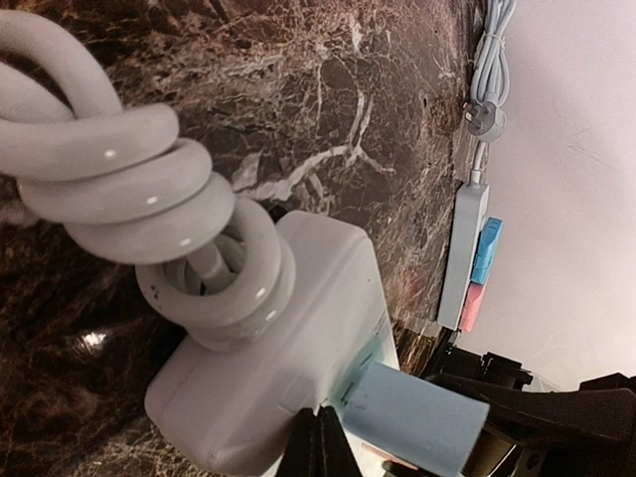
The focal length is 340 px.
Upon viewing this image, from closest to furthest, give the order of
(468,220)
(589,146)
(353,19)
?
(353,19)
(468,220)
(589,146)

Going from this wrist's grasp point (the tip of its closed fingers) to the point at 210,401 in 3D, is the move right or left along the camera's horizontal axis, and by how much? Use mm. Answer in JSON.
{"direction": "left", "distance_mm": 25}

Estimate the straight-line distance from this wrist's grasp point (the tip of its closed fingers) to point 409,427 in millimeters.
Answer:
28

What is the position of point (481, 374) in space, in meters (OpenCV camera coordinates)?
(0.245, 0.192, 0.419)

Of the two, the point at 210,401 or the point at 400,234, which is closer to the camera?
the point at 210,401

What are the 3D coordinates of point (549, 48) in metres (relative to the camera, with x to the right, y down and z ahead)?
(0.357, -0.285, 0.365)

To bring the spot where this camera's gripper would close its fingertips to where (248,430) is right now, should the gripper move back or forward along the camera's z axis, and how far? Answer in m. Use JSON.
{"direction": "back", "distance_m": 0.022}

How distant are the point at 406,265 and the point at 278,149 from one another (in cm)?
15.8

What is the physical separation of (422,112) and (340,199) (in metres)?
0.099

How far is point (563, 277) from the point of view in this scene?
0.505 metres

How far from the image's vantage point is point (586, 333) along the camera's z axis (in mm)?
508

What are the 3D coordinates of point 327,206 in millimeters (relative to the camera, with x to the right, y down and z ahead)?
(7, -13, 131)

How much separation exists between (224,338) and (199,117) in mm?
52

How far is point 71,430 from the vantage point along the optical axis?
0.203 feet

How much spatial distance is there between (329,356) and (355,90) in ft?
0.323

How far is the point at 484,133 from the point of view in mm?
260

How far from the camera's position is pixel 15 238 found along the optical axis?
4.7cm

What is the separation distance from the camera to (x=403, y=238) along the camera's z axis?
210 mm

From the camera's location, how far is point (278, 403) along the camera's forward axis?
0.254ft

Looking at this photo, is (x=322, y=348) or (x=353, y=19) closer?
(x=322, y=348)

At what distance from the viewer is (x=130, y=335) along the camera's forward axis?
74 mm

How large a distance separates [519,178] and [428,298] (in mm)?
331

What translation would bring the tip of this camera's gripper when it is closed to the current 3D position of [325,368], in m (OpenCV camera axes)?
(0.002, -0.017, 0.001)

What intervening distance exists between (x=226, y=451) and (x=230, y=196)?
0.056m

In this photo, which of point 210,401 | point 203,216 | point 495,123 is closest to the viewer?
point 203,216

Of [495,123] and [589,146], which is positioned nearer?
[495,123]

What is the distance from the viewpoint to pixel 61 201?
0.034m
